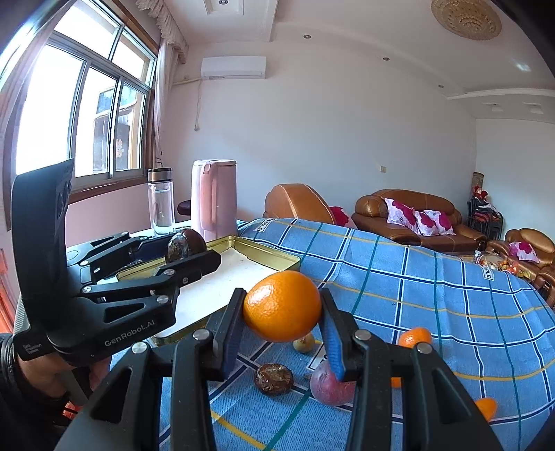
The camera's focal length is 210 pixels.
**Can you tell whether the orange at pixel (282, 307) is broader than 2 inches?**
nope

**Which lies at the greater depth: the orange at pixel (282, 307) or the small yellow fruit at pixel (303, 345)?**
the small yellow fruit

